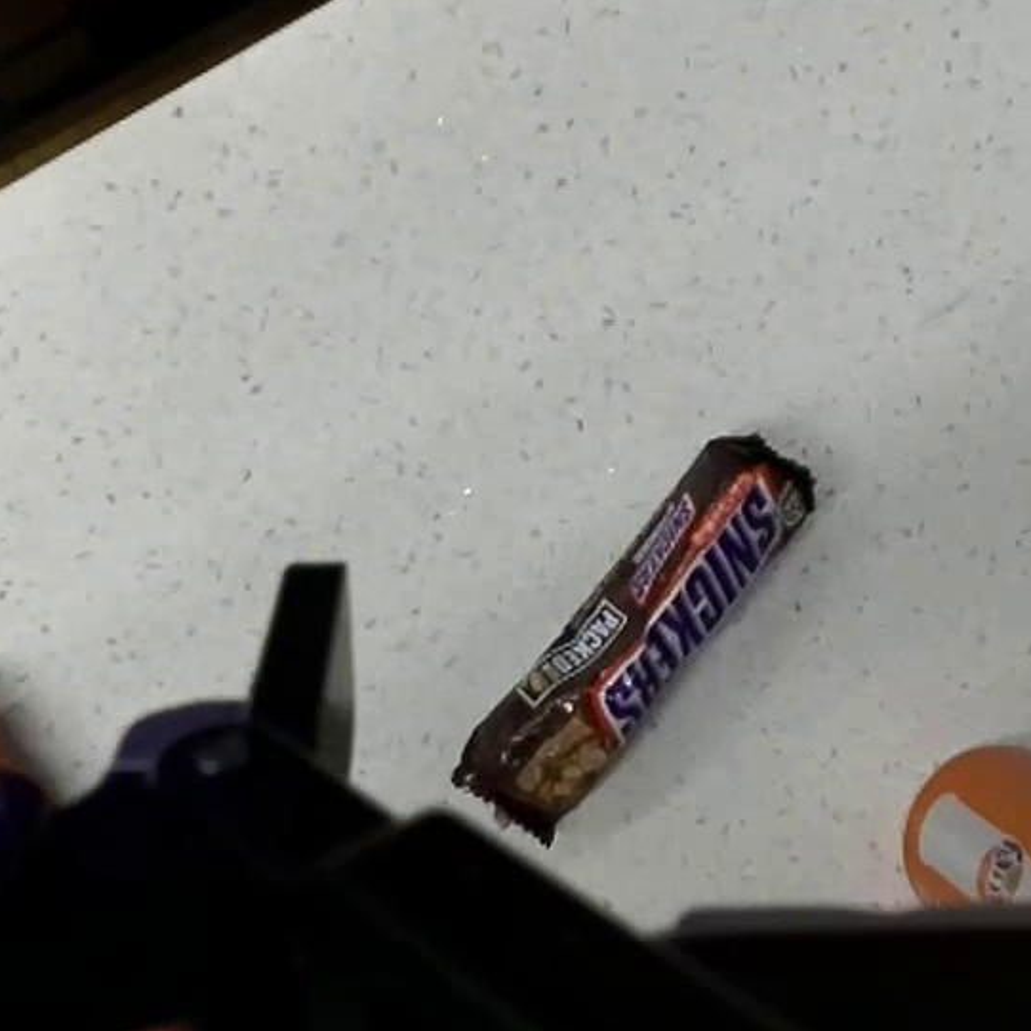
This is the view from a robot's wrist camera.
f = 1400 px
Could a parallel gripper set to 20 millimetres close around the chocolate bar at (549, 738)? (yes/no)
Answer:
no
